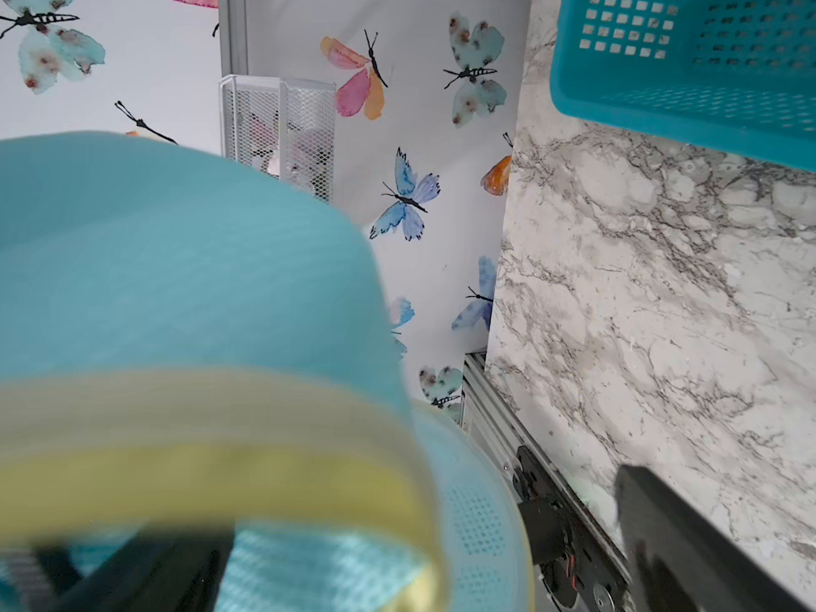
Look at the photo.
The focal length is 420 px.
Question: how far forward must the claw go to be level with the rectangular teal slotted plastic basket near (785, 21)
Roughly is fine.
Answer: 26 centimetres

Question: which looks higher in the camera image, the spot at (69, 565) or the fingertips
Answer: the fingertips

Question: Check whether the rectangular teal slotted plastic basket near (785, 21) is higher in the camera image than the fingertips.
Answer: yes

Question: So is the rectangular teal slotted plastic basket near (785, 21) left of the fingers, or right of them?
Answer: right

